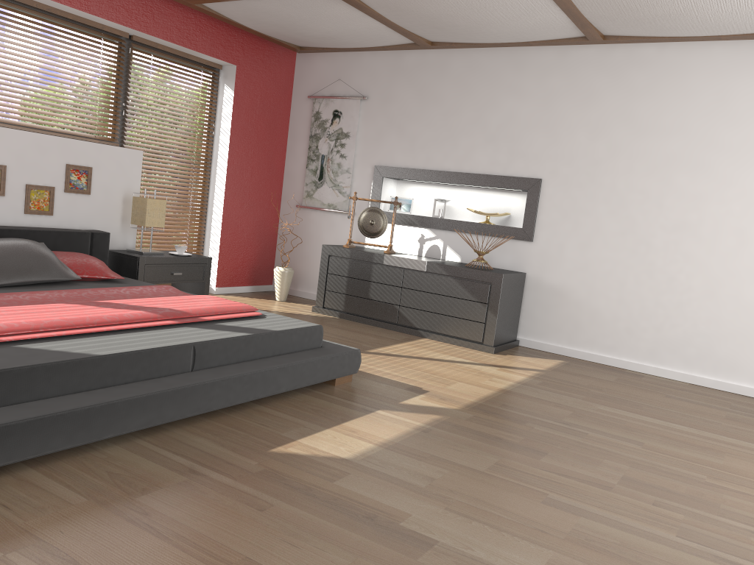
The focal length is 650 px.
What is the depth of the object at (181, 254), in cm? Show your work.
Edges: (168, 253), (192, 254)
Actual size ≈ 19.2 cm
Size in pixels = sqrt((192 - 168)^2 + (254 - 253)^2) = 24 px
Depth = focal length * actual size / size in pixels = 650 * 19.2 / 24 = 520.0 cm
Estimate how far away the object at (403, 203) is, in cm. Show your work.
Edges: (389, 205), (411, 205)
Actual size ≈ 20.9 cm
Size in pixels = 411 - 389 = 22 px
Depth = focal length * actual size / size in pixels = 650 * 20.9 / 22 = 617.5 cm
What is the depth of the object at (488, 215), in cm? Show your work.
Edges: (466, 208), (509, 213)
Actual size ≈ 37.7 cm
Size in pixels = sqrt((509 - 466)^2 + (213 - 208)^2) = 43 px
Depth = focal length * actual size / size in pixels = 650 * 37.7 / 43 = 569.9 cm
